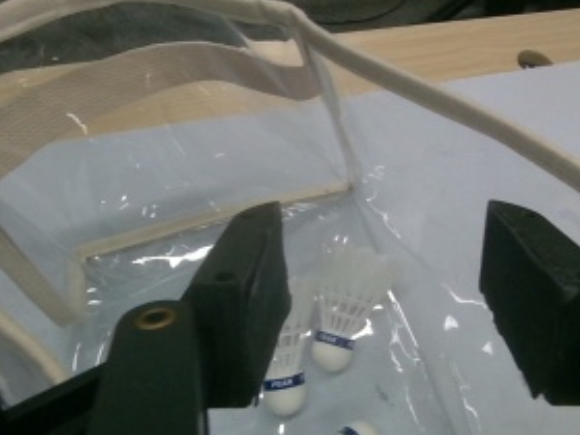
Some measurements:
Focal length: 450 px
Is it the case that the spot at <25, 34> is closer to the camera than the spot at <332, 164>?
Answer:
Yes
Is it the case that the spot at <313, 280> is closer to the camera than the spot at <572, 83>?
Answer:
Yes
Is it the case that the spot at <241, 247> is closer to the camera than the spot at <282, 83>?
Answer:
Yes
Please compute the straight-line distance between the spot at <489, 69> and the spot at <332, 164>. [cm] A rough figure will do. Just the number.
Answer:
26
